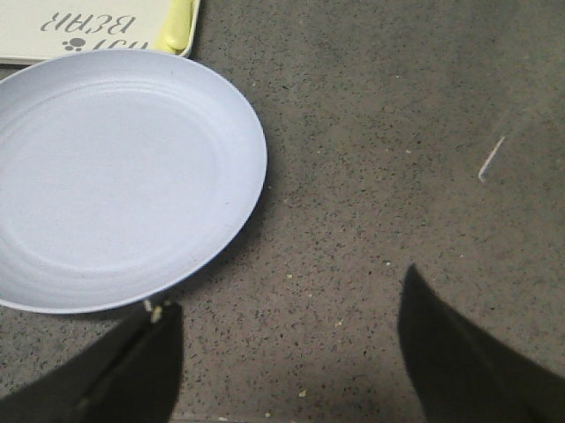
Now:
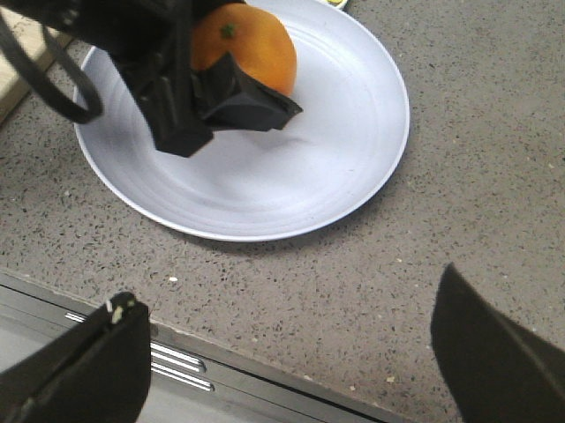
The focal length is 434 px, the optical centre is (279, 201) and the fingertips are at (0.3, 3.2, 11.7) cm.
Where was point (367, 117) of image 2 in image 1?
[231, 150]
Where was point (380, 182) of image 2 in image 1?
[251, 207]
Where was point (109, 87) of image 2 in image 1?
out of view
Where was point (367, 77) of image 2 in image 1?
[223, 112]
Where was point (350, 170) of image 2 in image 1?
[224, 203]
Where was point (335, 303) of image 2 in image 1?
[237, 336]
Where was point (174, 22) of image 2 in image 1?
out of view
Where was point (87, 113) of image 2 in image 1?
out of view
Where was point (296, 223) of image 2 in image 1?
[179, 269]
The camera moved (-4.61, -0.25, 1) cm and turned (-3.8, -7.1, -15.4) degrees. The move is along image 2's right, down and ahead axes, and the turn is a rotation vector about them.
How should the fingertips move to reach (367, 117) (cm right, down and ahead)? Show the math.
Same point in image 1: (231, 150)
Lens distortion: small
Corrected for the turn = (231, 150) rotated by (3.8, 7.1, 15.4) degrees = (303, 117)
Shift in x = 303 - 367 = -64 px
Pixels from centre = 303 - 279 = 24 px
Depth = (focal length * move right - pixels from centre * move ahead) / shift = (434 * (-4.61) - 24 * 1) / (-64) = (-2000.74 - 24) / (-64) = -2024.74 / (-64) = 31.6 cm
Right of the camera = (x - centre x) * depth / focal length = (367 - 279) * 31.6 / 434 = 6.4 cm
Down from the camera = (y - centre y) * depth / focal length = (117 - 201) * 31.6 / 434 = -6.1 cm
From the fingertips = (right, down, depth) - fingertips = (6.4, -6.1, 31.6) - (0.3, 3.2, 11.7) = (6.1, -9.3, 19.9) cm
Between the fingers? no
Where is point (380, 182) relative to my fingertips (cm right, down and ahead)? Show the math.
Same point in image 1: (251, 207)
Lens distortion: small
Corrected for the turn = (251, 207) rotated by (3.8, 7.1, 15.4) degrees = (307, 178)
Shift in x = 307 - 380 = -73 px
Pixels from centre = 307 - 279 = 28 px
Depth = (focal length * move right - pixels from centre * move ahead) / shift = (434 * (-4.61) - 28 * 1) / (-73) = (-2000.74 - 28) / (-73) = -2028.74 / (-73) = 27.8 cm
Right of the camera = (x - centre x) * depth / focal length = (380 - 279) * 27.8 / 434 = 6.5 cm
Down from the camera = (y - centre y) * depth / focal length = (182 - 201) * 27.8 / 434 = -1.2 cm
From the fingertips = (right, down, depth) - fingertips = (6.5, -1.2, 27.8) - (0.3, 3.2, 11.7) = (6.2, -4.4, 16.1) cm
Between the fingers? no
